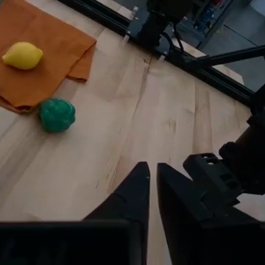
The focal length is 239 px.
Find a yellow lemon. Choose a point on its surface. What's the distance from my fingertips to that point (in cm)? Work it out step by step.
Where the fingertips would meet: pixel (153, 177), depth ≈ 11.0 cm
Yellow lemon: pixel (23, 54), depth ≈ 37.6 cm
Forward = object depth − fingertip depth = 37.6 − 11.0 = 26.6 cm
Right of the fingertips ≈ -18.0 cm
Down from the fingertips ≈ -14.7 cm
Total distance = √(forward² + right² + down²) = √(26.6² + (-18.0)² + (-14.7)²) = 35.3 cm
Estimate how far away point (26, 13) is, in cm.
48.3
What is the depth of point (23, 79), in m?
0.380
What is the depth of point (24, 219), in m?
0.266
